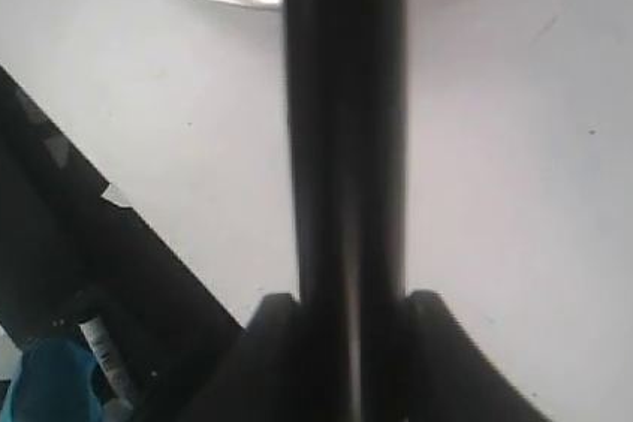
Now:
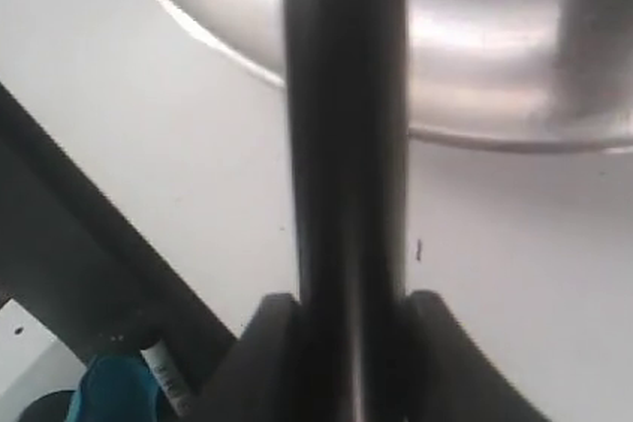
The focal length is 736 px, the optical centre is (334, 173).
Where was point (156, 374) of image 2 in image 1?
[93, 348]
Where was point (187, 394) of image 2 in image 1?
[121, 367]
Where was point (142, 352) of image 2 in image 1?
[81, 326]
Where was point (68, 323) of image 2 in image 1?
[12, 304]
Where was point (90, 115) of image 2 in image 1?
[44, 51]
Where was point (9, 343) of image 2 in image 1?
out of view
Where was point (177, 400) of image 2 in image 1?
[112, 373]
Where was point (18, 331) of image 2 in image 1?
out of view
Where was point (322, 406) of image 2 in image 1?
on the gripper
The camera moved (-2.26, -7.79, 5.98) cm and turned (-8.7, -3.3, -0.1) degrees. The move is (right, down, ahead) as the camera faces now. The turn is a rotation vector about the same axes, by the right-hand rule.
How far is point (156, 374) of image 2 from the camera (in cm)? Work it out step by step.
Same point in image 1: (93, 348)
Lens distortion: small
With the camera's turn undone = (93, 348) rotated by (8.7, 3.3, 0.1) degrees = (144, 231)
Shift in y = 231 - 374 = -143 px
Pixels from centre = 231 - 173 = 58 px
Depth = (focal length × move down - pixels from centre × move ahead) / shift = (736 × (-7.79) - 58 × 5.98) / (-143) = (-5733.44 - 346.84) / (-143) = -6080.28 / (-143) = 42.5 cm
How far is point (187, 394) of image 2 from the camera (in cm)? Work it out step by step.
Same point in image 1: (121, 367)
Lens distortion: small
With the camera's turn undone = (121, 367) rotated by (8.7, 3.3, 0.1) degrees = (171, 249)
Shift in y = 249 - 394 = -145 px
Pixels from centre = 249 - 173 = 76 px
Depth = (focal length × move down - pixels from centre × move ahead) / shift = (736 × (-7.79) - 76 × 5.98) / (-145) = (-5733.44 - 454.48) / (-145) = -6187.92 / (-145) = 42.7 cm
